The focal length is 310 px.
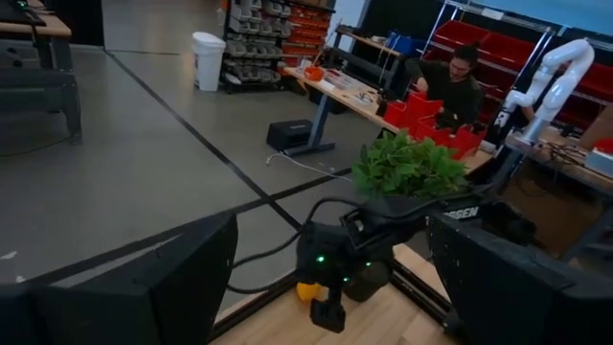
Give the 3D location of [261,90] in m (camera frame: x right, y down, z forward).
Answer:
(-0.680, -1.245, 4.549)

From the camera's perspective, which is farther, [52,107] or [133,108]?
[133,108]

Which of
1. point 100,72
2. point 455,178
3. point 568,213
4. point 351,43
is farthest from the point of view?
point 351,43

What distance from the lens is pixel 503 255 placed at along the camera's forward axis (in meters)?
0.074

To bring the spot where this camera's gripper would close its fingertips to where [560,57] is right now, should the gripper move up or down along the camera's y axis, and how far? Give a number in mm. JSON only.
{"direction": "up", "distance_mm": 716}

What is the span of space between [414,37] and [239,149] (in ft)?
11.877

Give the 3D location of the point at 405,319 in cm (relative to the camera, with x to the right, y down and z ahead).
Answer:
(24.2, 35.9, 76.7)

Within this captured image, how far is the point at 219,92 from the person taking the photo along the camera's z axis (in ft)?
13.249

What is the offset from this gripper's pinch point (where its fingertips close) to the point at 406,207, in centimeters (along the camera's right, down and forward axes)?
(13.6, 2.9, 35.3)

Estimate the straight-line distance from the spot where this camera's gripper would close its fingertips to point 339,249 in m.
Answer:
0.361

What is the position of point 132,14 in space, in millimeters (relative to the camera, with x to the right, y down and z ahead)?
(-2533, -2315, 4424)

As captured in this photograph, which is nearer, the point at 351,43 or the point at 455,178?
the point at 455,178

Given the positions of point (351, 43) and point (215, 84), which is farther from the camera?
point (351, 43)

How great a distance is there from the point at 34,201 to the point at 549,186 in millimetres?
3230

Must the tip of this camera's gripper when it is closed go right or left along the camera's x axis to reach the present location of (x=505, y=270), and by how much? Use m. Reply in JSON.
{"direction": "right", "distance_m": 0.036}

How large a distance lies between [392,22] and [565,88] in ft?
12.829

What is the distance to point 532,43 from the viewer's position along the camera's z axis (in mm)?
3964

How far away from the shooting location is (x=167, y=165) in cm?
243.3

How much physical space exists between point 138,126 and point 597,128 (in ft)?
12.105

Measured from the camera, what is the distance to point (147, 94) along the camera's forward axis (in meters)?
3.390

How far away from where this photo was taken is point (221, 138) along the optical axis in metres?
3.052

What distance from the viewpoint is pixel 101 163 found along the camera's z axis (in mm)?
2214

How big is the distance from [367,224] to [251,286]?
55.97 inches

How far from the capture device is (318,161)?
126.97 inches

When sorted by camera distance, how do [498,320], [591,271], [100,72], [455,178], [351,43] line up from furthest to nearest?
[351,43] > [100,72] > [591,271] > [455,178] > [498,320]

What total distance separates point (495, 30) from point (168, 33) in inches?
186.65

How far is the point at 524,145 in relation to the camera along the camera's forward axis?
1985 mm
